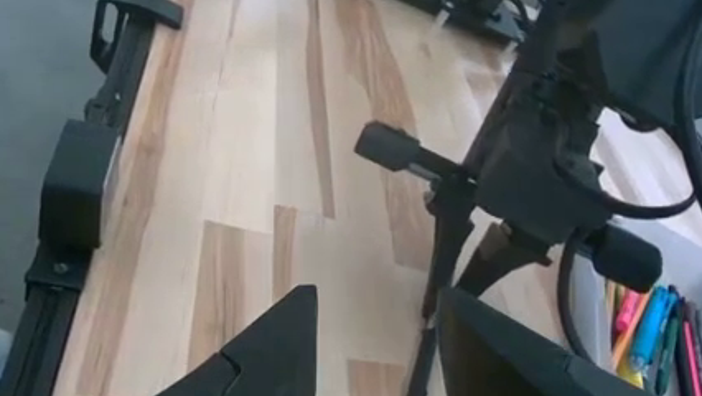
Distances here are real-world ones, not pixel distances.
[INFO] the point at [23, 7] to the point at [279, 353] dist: 188.6 centimetres
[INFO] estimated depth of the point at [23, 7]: 157.2 centimetres
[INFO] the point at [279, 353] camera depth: 7.3 centimetres
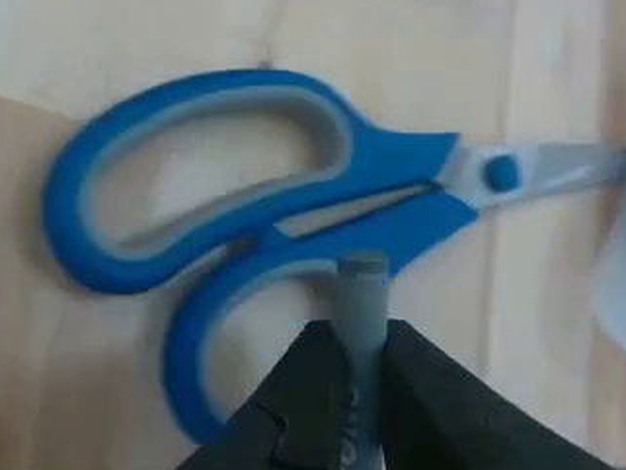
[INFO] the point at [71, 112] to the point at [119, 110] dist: 1.0 centimetres
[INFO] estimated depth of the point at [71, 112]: 11.9 centimetres
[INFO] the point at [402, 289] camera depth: 15.7 centimetres
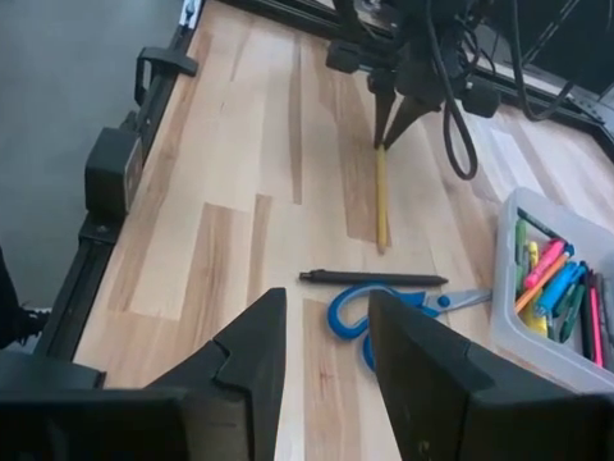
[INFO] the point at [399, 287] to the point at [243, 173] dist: 17.5 centimetres
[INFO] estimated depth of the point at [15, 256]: 110.1 centimetres
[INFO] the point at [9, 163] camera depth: 128.6 centimetres
